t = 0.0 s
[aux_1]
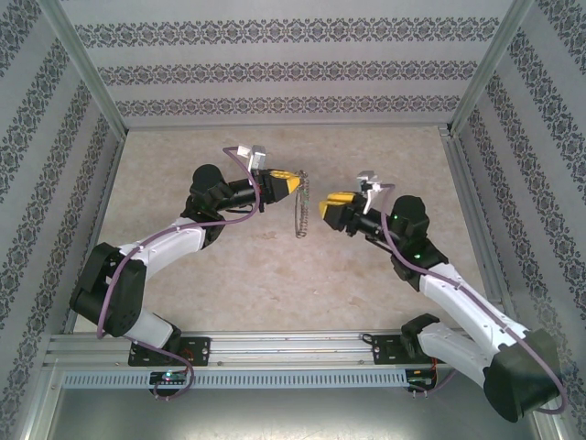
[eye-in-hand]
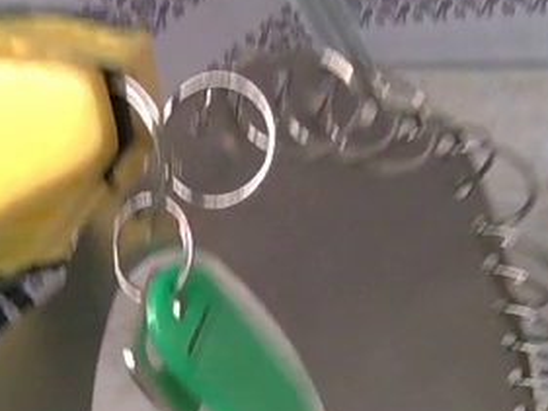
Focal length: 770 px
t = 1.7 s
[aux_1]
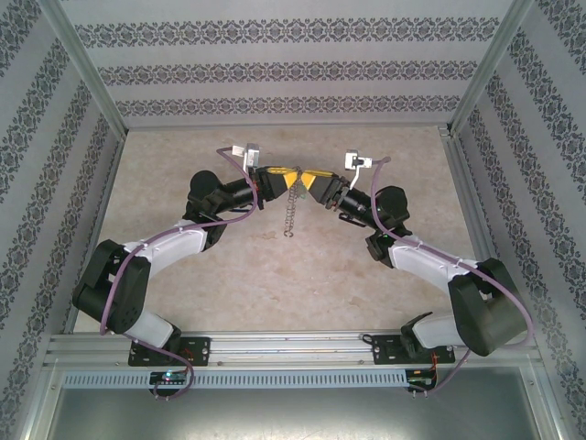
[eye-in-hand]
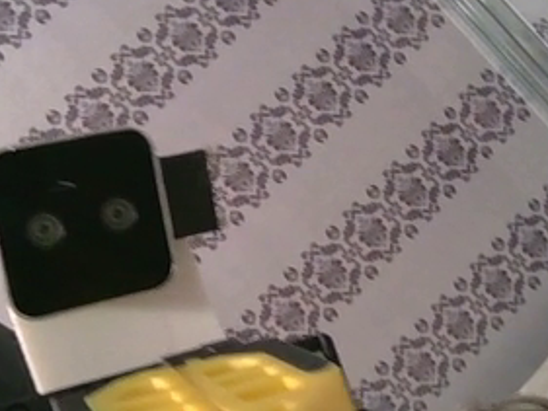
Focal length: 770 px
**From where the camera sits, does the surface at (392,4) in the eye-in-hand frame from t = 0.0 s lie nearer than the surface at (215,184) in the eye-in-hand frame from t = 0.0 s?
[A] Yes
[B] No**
B

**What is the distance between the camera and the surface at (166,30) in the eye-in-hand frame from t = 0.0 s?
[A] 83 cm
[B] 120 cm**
A

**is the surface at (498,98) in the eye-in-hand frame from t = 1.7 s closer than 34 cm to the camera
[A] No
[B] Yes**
A

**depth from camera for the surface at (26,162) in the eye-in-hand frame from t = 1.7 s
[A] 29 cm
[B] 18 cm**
B

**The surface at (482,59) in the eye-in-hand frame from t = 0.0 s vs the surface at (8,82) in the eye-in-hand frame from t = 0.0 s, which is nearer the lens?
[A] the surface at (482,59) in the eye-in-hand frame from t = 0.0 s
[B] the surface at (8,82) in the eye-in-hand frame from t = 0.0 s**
B

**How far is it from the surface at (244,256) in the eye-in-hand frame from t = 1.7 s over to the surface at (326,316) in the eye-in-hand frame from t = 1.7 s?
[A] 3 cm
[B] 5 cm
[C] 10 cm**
C

